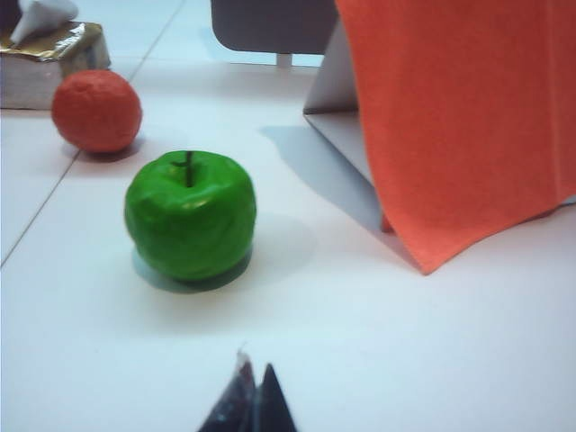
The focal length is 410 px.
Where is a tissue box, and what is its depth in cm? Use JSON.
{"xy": [49, 58], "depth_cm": 41.4}
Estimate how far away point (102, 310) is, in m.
0.25
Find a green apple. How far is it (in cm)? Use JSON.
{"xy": [191, 213], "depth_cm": 22.7}
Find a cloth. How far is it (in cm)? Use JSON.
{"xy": [458, 117], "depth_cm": 28.9}
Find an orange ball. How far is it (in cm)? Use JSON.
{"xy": [95, 110], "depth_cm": 34.0}
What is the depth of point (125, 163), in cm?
37.4
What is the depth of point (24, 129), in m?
0.41
